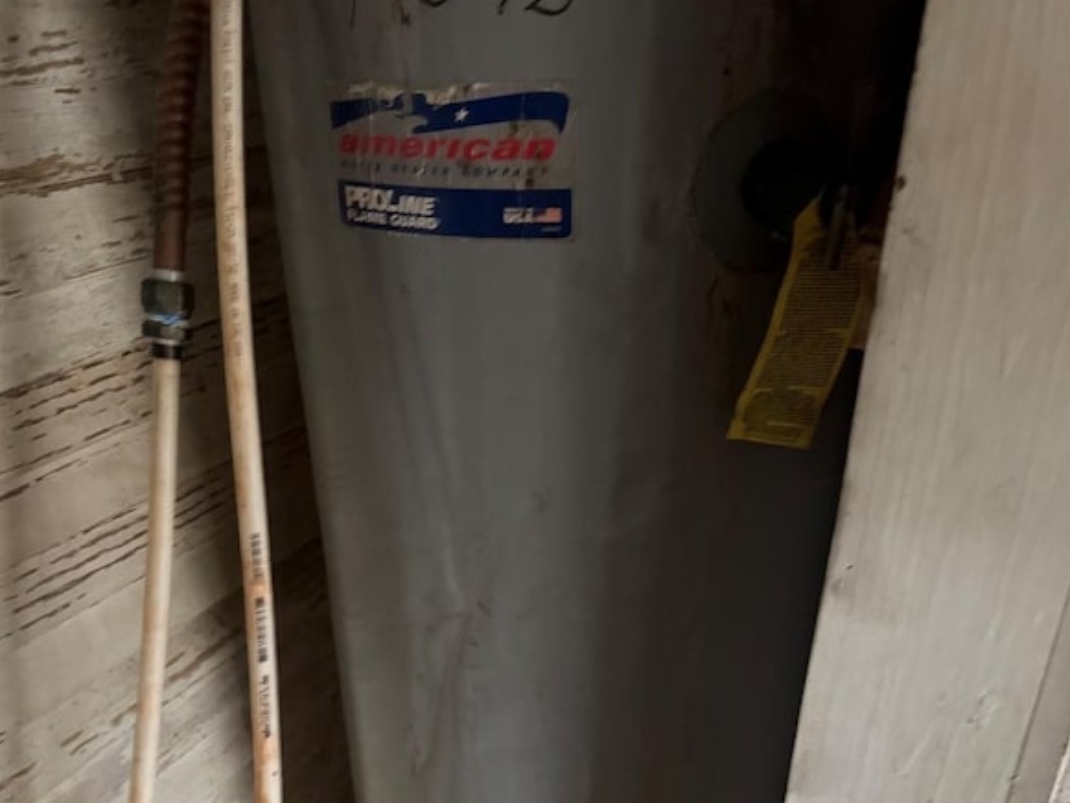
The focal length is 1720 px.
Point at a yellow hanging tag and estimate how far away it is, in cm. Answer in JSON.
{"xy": [802, 339], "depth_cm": 112.6}
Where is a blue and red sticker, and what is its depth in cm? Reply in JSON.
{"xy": [455, 161], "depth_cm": 110.5}
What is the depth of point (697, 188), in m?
1.10
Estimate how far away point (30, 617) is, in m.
1.38
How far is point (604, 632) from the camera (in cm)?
127.9
